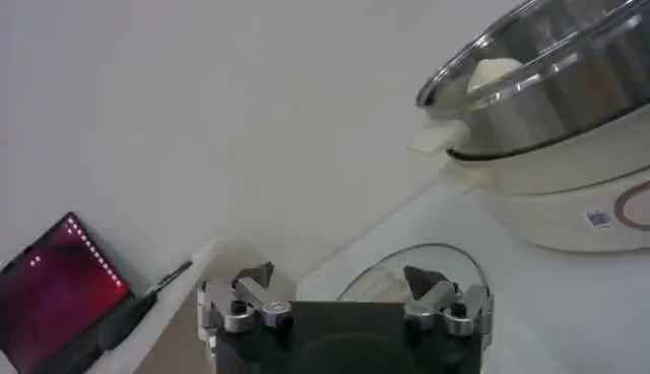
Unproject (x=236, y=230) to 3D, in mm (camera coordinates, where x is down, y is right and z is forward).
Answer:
(96, -196, 757)

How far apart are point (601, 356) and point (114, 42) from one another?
32.75 inches

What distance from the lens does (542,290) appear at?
35.9cm

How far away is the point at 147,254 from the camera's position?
0.776 meters

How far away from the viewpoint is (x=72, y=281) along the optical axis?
0.758m

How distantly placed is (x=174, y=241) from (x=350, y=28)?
23.27 inches

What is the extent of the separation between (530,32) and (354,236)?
492mm

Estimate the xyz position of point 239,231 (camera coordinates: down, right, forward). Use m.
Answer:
(0.099, -0.189, 0.758)

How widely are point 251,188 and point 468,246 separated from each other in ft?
1.456

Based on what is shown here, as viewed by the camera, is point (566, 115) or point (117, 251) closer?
point (566, 115)

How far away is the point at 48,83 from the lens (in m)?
0.657

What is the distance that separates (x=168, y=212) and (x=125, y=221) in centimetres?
10.2

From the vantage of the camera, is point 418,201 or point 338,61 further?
point 418,201

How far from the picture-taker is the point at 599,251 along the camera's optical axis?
33.7cm

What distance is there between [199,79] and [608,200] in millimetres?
647

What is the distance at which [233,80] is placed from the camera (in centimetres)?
65.0

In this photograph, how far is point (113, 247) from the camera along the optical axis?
2.524 feet

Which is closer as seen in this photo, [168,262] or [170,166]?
[170,166]

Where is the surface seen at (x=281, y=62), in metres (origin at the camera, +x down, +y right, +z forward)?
(-0.238, -0.078, 0.637)

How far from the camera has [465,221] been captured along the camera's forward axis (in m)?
0.543

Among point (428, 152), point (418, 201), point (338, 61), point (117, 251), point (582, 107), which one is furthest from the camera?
point (117, 251)

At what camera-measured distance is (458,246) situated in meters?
0.507

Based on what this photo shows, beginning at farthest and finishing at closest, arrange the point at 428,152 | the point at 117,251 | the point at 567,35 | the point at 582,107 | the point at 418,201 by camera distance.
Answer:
the point at 117,251 → the point at 418,201 → the point at 567,35 → the point at 428,152 → the point at 582,107
